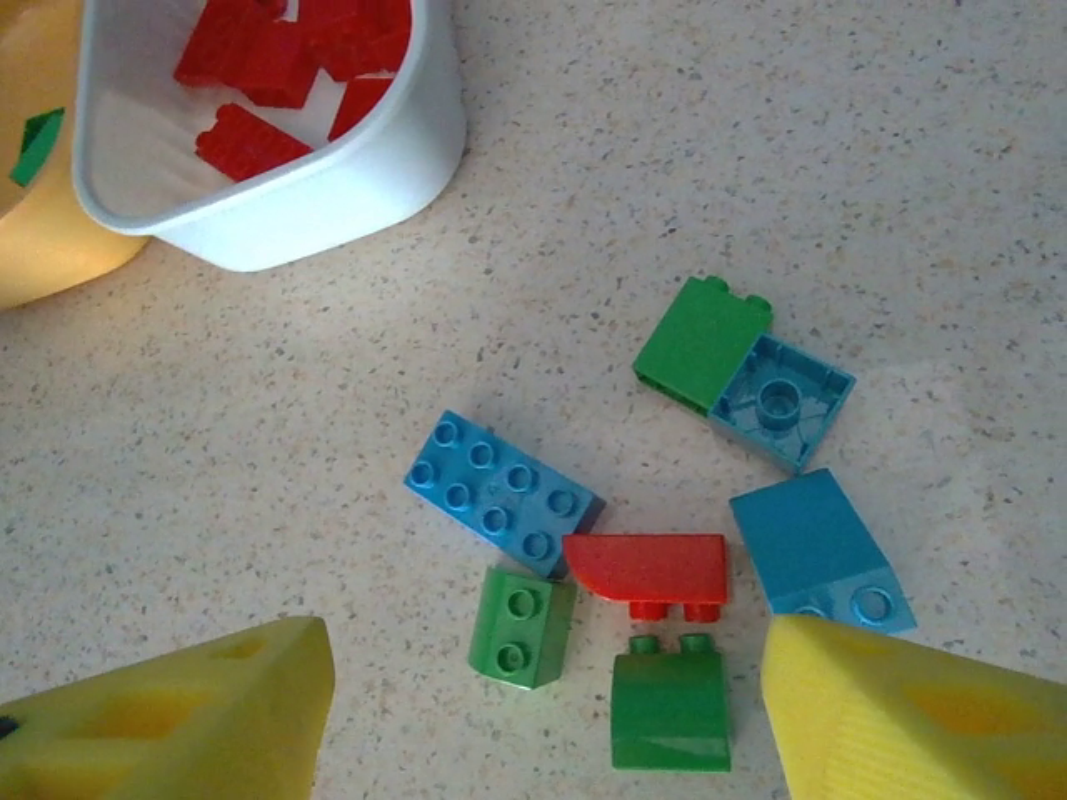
Is the breadth of the small green brick located at <524, 612> smaller than 0.7 inches?
nope
Find the distance between the small green brick located at <524, 612> and the camera. Measure in inches.
approximately 7.8 inches
